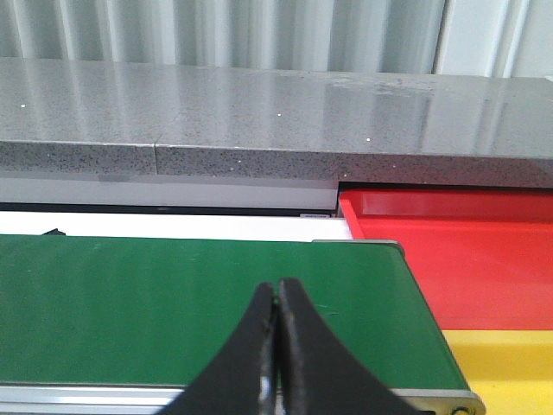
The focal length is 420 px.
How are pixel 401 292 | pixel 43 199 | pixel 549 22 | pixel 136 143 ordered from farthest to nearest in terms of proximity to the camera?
pixel 549 22
pixel 43 199
pixel 136 143
pixel 401 292

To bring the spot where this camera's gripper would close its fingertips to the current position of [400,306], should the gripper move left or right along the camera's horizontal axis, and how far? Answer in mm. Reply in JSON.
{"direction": "right", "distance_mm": 83}

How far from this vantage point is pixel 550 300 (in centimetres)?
40.4

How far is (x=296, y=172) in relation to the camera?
1.679ft

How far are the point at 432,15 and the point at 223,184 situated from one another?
67.3 cm

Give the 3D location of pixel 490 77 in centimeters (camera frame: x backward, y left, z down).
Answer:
(-96.0, -48.4, -26.8)

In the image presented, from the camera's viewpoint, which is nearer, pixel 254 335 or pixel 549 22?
pixel 254 335

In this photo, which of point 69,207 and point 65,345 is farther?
point 69,207

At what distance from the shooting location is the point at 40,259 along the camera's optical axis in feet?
1.058

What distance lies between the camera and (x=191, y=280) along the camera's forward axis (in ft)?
1.004

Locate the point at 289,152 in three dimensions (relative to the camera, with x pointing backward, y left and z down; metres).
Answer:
(-0.500, -0.018, -0.053)

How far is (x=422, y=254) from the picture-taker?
472 millimetres

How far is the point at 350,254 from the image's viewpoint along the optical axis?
34.4cm

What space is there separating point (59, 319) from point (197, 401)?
9.53 inches

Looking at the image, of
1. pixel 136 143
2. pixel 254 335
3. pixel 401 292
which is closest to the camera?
pixel 254 335

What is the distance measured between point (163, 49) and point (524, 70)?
0.799 meters

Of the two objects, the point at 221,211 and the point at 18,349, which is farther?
the point at 221,211

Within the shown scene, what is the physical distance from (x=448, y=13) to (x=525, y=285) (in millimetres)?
695

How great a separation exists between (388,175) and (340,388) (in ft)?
1.531

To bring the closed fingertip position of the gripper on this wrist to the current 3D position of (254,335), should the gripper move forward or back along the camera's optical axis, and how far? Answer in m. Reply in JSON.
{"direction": "back", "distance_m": 0.032}

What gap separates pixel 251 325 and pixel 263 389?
2.2 centimetres

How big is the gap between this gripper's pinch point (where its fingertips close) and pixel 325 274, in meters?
0.206

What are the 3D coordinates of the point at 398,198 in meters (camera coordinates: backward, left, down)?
(-0.533, -0.156, 0.001)

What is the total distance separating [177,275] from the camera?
0.312 metres

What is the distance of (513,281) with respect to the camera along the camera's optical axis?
429 millimetres

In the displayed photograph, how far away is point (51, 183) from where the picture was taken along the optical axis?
52.7 centimetres

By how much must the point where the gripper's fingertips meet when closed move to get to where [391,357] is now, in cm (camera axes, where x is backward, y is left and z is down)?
(-13.2, -6.5, 6.1)
